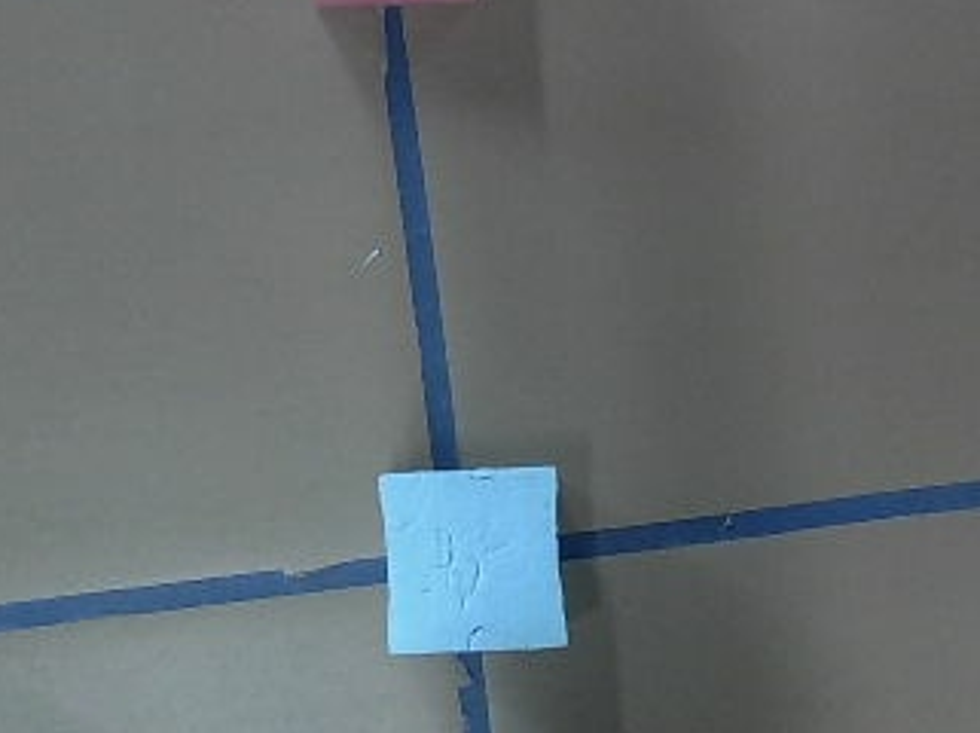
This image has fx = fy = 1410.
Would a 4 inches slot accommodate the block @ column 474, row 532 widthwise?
Yes.
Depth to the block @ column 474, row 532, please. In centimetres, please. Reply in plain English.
The estimated depth of the block @ column 474, row 532 from the camera is 46.5 centimetres.
